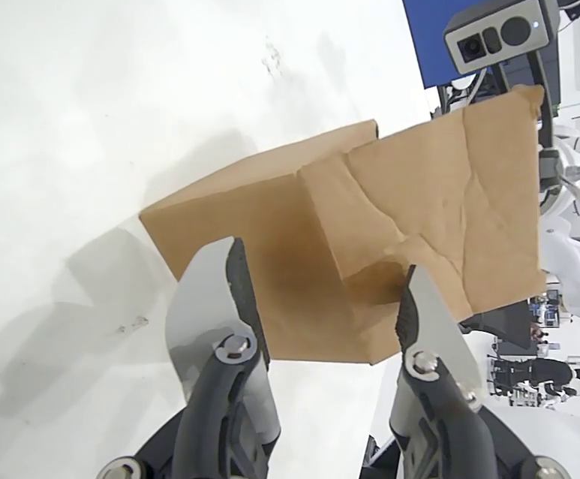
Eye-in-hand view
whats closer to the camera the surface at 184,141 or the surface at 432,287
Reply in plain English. The surface at 432,287 is the nearer one.
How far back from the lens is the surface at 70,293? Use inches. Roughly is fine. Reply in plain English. Estimated at 5 in.
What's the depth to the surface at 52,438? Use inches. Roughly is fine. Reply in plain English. Maybe 5 in.
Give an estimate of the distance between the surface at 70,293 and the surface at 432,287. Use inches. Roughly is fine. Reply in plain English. 5 in or so.
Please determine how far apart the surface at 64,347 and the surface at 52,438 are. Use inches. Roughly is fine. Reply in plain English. Close to 1 in.
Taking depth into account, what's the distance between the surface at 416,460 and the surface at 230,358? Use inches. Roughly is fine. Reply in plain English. 2 in or so.
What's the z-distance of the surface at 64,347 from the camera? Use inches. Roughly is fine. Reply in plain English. Depth: 5 in.
